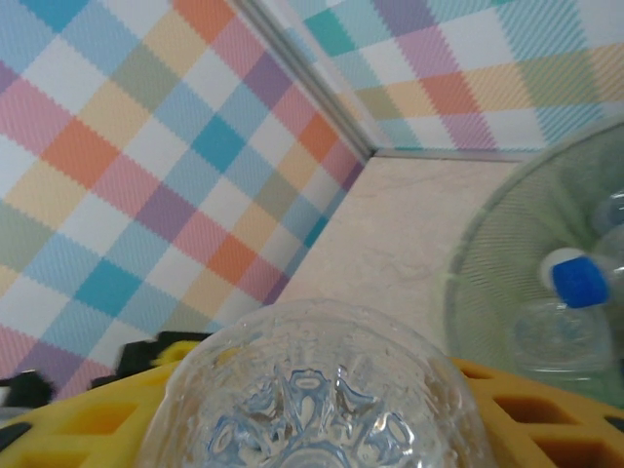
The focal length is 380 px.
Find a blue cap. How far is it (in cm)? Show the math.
Position in the image: (581, 287)
Opposite edges: (572, 260), (588, 306)
Apparent size = √((588 − 572)² + (306 − 260)²) = 49 px
Real size ≈ 2.9 cm
Depth = focal length × real size ÷ apparent size = 380 × 2.9 ÷ 49 = 22.5 cm
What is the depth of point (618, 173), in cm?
27.4
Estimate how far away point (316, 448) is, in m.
0.073
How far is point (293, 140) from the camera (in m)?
0.871
